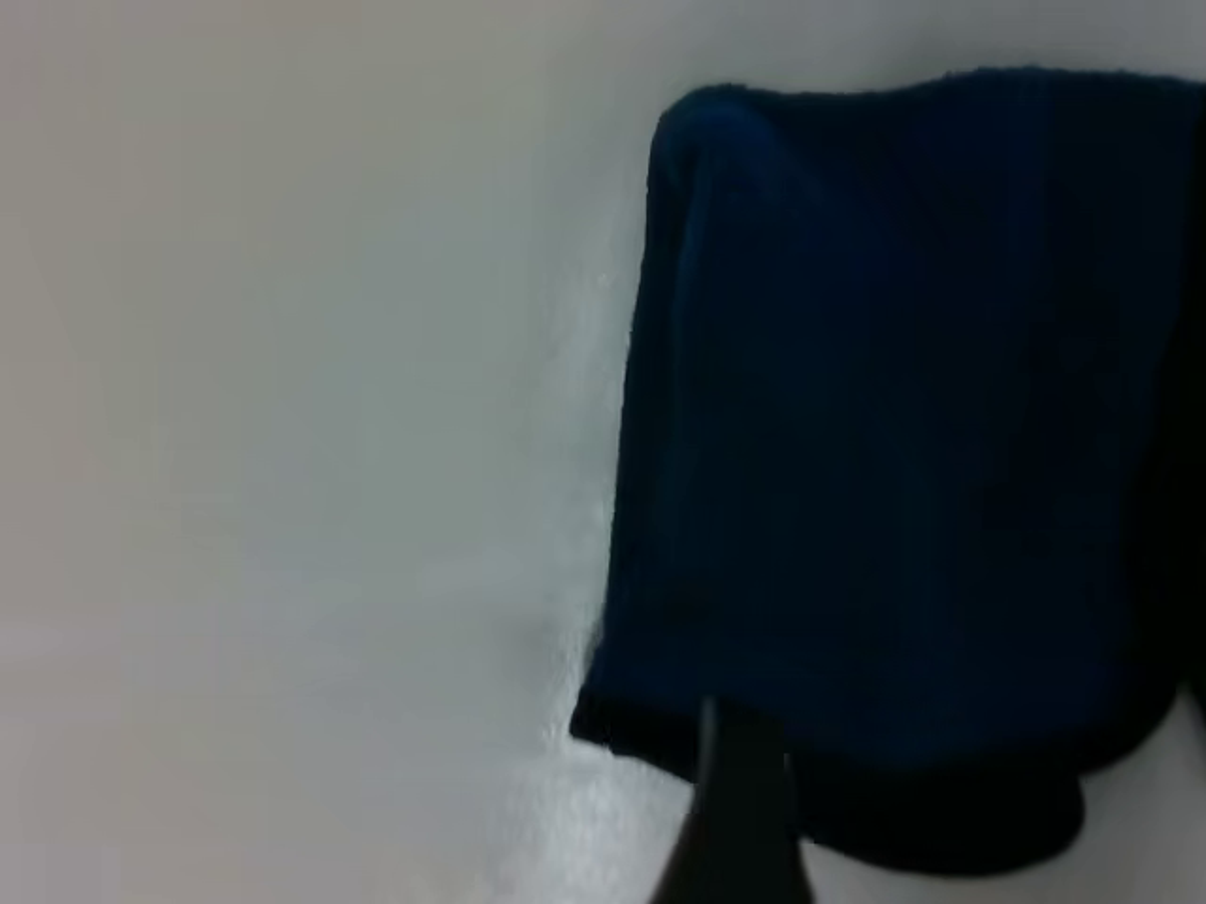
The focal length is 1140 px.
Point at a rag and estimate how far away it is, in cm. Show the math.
Location: (905, 417)
Edge pixels: (887, 93), (887, 867)
Size in the image = 867 - 93 = 774 px
True size ≈ 13.7 cm
Distance from the camera = focal length · true size / size in the image = 1140 · 13.7 / 774 = 20.2 cm
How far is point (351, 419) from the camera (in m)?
0.226
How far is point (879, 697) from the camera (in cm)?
20.3
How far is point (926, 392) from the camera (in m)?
0.199
